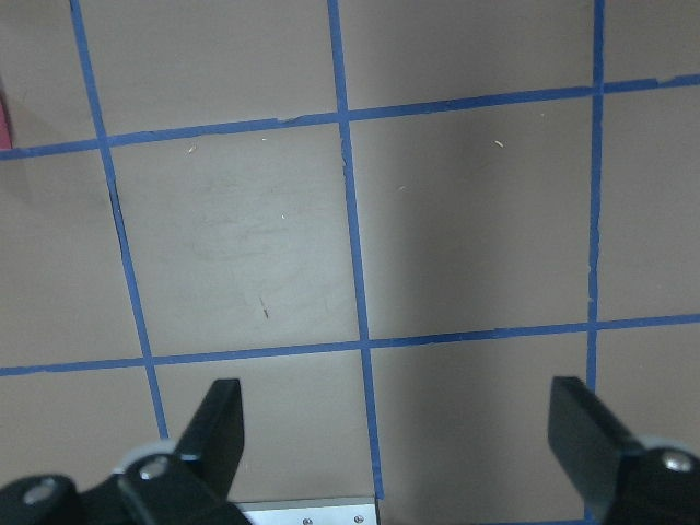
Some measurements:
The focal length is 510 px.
depth at point (427, 488) - 57 cm.
depth at point (20, 365) - 55 cm.
depth at point (381, 336) - 53 cm.
depth at point (398, 253) - 51 cm.
